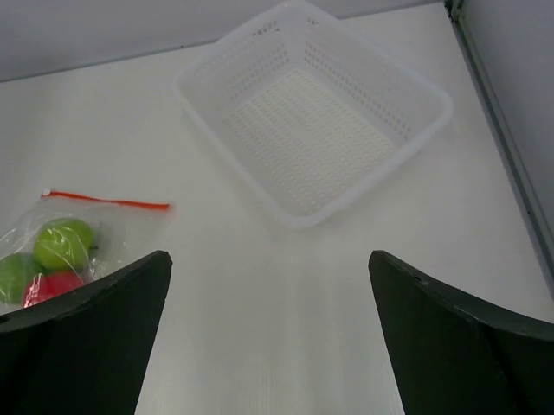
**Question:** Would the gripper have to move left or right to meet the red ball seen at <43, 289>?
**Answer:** left

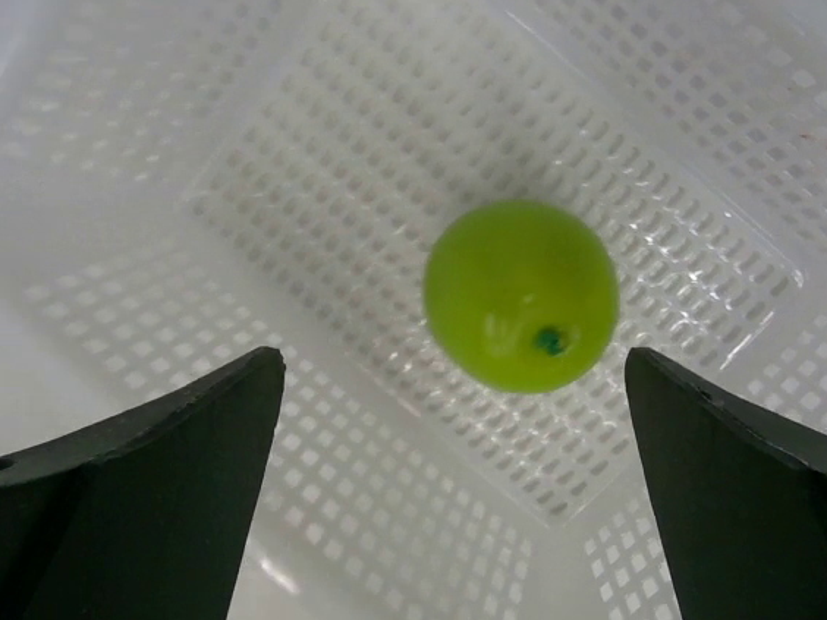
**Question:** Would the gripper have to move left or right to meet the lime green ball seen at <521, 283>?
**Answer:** right

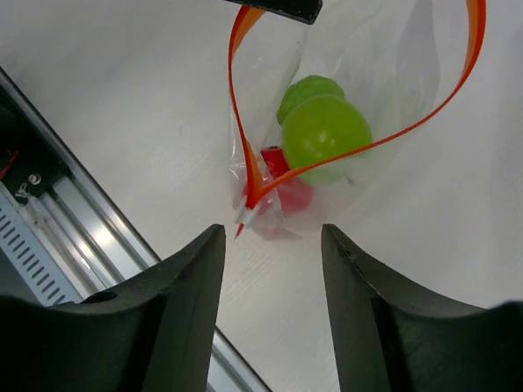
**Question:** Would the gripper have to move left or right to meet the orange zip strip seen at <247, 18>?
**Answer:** left

